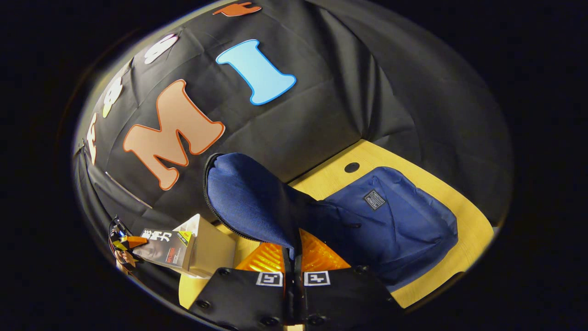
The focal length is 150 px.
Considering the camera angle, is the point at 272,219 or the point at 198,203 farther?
the point at 198,203

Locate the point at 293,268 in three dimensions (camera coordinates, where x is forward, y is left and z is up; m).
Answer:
(0.072, 0.000, -0.070)

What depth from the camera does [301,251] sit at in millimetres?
90

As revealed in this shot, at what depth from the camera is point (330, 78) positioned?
15.93 inches

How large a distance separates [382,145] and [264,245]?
2.010ft

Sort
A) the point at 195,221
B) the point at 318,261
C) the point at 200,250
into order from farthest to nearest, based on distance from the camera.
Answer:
the point at 195,221, the point at 200,250, the point at 318,261

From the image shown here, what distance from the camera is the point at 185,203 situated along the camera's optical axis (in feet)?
1.598

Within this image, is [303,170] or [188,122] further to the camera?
[303,170]

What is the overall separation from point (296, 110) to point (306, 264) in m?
0.464

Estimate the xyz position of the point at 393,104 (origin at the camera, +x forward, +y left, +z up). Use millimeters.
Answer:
(424, -395, 293)

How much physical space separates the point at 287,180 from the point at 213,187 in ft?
1.564

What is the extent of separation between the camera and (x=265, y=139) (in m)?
0.465

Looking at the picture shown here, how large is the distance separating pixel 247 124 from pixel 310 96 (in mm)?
228

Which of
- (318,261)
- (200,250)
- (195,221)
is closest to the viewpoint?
(318,261)

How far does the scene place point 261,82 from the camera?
378 mm

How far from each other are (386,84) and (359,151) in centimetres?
34.1

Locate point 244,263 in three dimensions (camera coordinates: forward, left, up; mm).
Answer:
(73, 32, -69)

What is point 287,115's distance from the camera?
44.3 centimetres

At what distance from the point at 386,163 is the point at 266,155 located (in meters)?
0.394

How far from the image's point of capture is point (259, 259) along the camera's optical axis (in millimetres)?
78

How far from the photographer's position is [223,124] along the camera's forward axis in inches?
16.08

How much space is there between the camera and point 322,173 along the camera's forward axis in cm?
54.2
